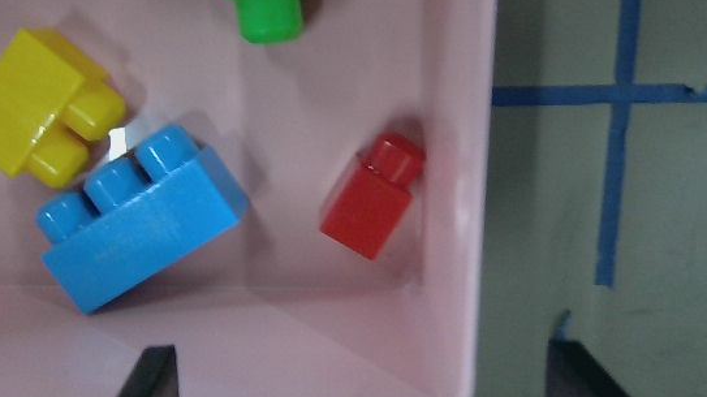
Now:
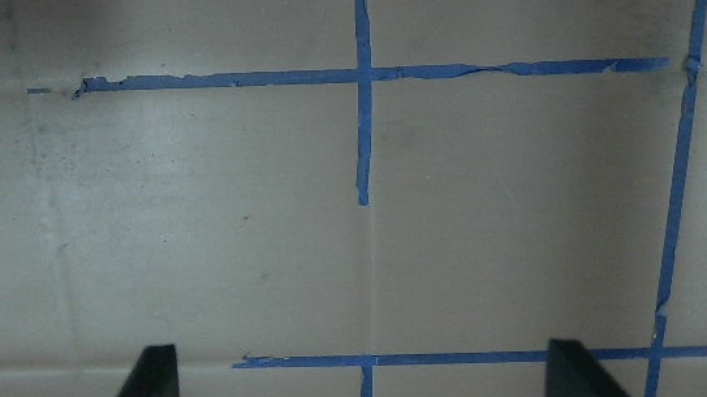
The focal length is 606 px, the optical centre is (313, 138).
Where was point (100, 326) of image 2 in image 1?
out of view
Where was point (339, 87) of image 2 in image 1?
out of view
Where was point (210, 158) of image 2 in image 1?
out of view
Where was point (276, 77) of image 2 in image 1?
out of view
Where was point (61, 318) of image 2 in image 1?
out of view
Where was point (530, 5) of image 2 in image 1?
out of view
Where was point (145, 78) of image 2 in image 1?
out of view
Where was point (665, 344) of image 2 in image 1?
out of view
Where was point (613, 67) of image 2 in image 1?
out of view
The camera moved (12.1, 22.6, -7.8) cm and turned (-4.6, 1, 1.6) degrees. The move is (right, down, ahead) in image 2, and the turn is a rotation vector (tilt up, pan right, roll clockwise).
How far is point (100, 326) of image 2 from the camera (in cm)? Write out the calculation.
In image 1: out of view, so can't triangulate
Depth ~ 50.1 cm
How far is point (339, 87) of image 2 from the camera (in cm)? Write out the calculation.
In image 1: out of view, so can't triangulate
Depth ~ 44.7 cm
